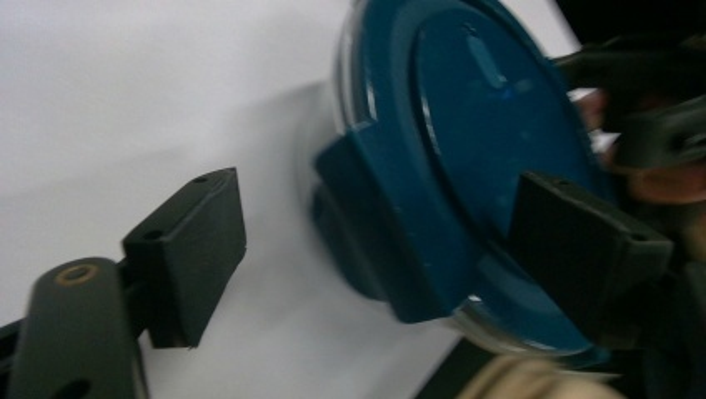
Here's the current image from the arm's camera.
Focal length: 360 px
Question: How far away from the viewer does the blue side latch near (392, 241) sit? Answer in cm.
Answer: Approximately 11.0 cm

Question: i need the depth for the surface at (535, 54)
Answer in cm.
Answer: Approximately 16.7 cm

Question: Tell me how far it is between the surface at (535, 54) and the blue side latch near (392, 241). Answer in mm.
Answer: Approximately 122 mm

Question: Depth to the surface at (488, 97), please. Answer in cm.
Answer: Approximately 13.9 cm

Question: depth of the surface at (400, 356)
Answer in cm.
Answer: Approximately 18.2 cm

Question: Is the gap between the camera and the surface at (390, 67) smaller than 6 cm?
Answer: No

